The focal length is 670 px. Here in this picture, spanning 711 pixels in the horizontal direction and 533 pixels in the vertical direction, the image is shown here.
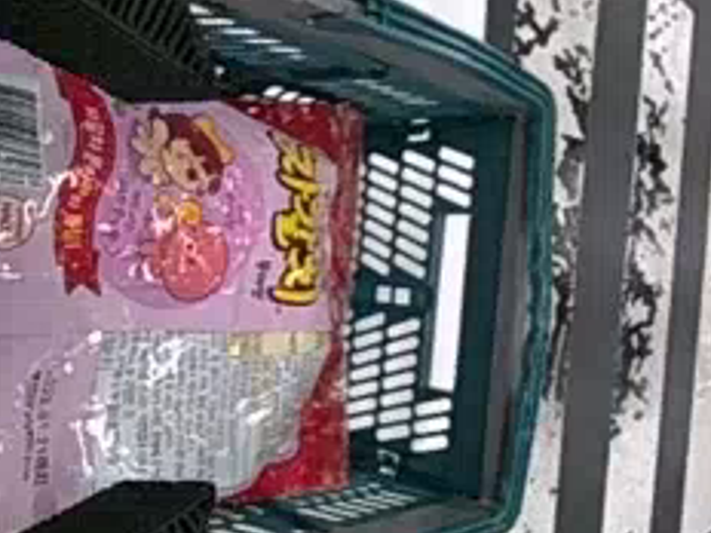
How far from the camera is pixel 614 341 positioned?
7.168ft

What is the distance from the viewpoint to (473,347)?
1.009 ft

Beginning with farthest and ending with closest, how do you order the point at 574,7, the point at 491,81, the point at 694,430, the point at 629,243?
the point at 694,430 > the point at 629,243 > the point at 574,7 > the point at 491,81

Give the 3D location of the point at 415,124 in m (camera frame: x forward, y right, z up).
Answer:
(0.350, 0.032, 0.075)

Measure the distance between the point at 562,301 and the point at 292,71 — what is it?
5.914ft

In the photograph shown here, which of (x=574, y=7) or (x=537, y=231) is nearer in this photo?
(x=537, y=231)

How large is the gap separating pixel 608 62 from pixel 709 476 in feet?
6.657

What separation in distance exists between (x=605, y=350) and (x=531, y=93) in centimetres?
204.0

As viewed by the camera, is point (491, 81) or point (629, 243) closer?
point (491, 81)

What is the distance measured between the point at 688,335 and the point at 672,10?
1.299 m

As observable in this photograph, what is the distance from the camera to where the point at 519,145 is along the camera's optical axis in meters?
0.305

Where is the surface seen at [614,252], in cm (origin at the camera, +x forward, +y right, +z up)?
(215.1, 87.8, 4.9)

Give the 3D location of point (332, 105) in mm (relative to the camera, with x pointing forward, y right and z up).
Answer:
(326, -9, 77)

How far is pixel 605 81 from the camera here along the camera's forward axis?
6.723ft

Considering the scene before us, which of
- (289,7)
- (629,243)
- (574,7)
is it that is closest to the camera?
(289,7)

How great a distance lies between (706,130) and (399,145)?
273.5 centimetres

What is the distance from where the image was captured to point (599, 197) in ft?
6.756

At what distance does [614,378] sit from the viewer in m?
2.199

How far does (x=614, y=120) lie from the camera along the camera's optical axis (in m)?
2.102

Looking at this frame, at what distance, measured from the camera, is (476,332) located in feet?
1.008

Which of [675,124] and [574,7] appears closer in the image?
[574,7]

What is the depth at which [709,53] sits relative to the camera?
2.589 metres

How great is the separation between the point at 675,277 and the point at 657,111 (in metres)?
0.661
